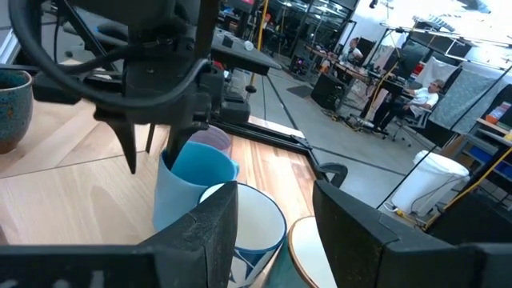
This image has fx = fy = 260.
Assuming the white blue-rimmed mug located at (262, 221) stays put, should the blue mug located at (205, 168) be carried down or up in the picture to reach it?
Down.
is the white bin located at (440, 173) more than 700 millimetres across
No.
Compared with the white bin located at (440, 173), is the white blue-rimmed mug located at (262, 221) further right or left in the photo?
Left.
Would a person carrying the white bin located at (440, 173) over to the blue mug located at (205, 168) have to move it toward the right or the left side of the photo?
Left.
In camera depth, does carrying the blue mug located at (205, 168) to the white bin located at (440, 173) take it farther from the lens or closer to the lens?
Farther.
